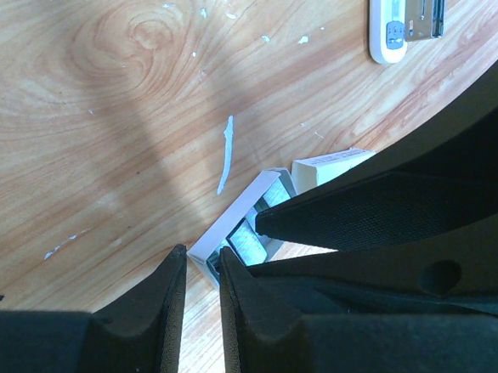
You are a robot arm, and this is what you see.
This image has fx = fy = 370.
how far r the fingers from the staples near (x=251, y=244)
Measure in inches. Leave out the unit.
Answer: 1.0
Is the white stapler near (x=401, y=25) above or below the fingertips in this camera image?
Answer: above
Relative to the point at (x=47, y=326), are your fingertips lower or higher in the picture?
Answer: higher
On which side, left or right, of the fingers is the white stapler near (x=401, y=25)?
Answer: right
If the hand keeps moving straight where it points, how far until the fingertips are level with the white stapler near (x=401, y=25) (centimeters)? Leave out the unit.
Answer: 12.5
